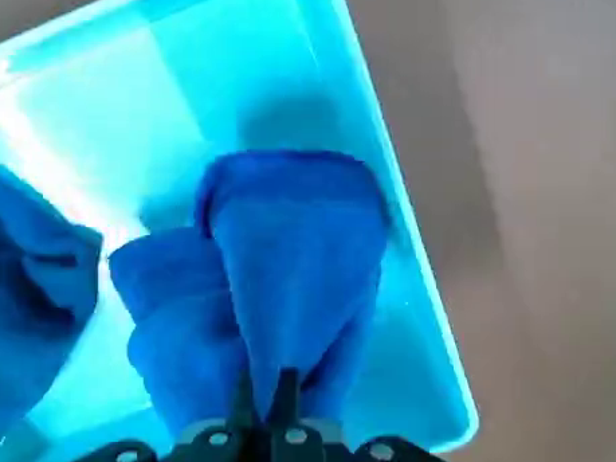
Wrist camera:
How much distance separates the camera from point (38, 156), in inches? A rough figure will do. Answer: It's roughly 11 in from the lens.
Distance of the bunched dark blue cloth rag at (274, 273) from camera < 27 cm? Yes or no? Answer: Yes.
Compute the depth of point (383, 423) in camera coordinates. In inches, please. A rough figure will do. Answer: Point (383, 423) sits about 10 in away.
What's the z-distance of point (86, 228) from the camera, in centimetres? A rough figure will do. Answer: The camera is 30 cm from point (86, 228).
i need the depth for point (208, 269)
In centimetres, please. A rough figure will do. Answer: 22 cm or so.
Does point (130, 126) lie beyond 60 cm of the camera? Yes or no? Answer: No.
